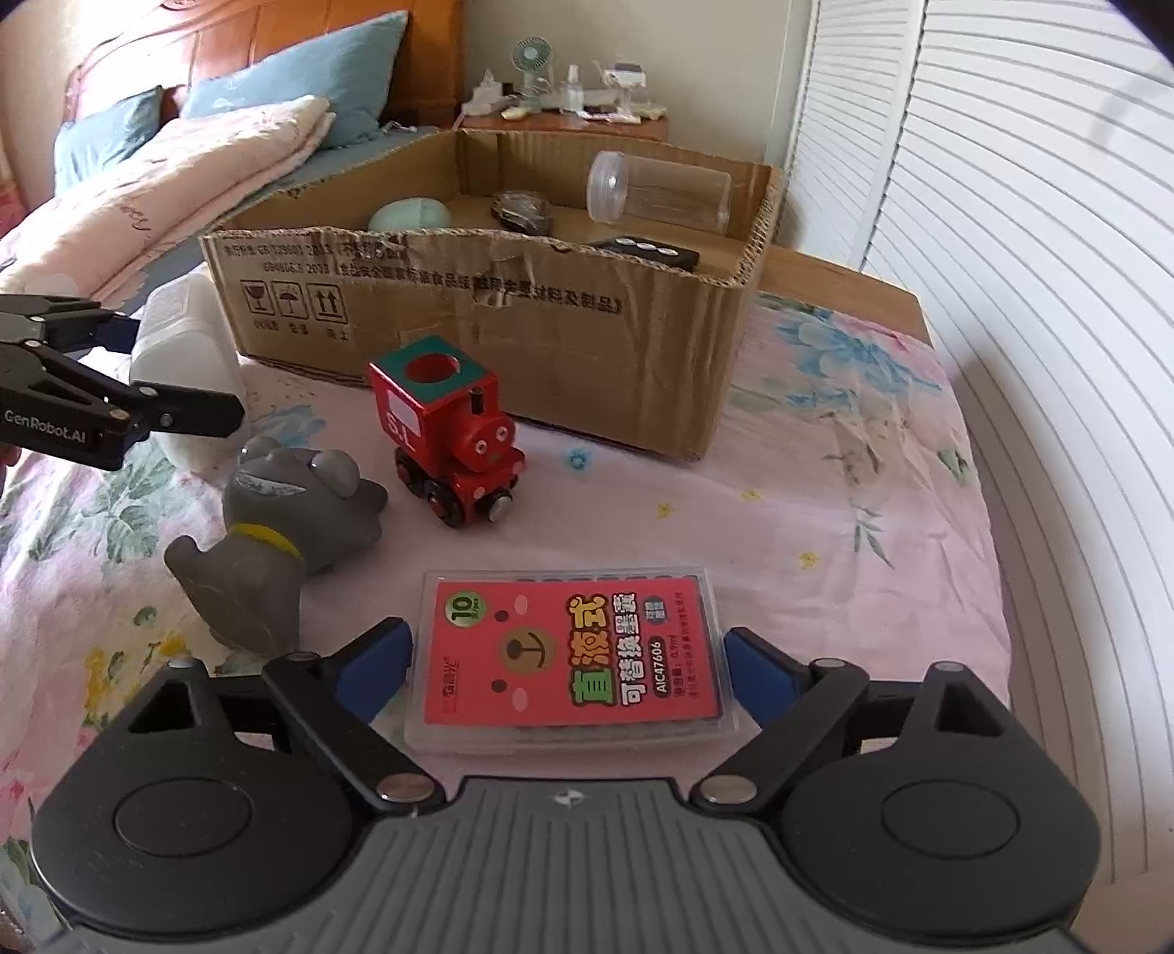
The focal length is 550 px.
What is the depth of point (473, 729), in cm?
12.2
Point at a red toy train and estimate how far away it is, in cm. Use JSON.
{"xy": [458, 459], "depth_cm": 16.9}
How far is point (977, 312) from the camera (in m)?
0.362
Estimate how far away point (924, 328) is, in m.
0.314
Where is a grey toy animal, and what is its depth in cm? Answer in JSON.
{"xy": [299, 508], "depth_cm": 14.6}
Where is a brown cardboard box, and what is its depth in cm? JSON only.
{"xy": [596, 343], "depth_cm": 17.7}
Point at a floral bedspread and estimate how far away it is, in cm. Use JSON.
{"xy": [833, 514], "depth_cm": 19.0}
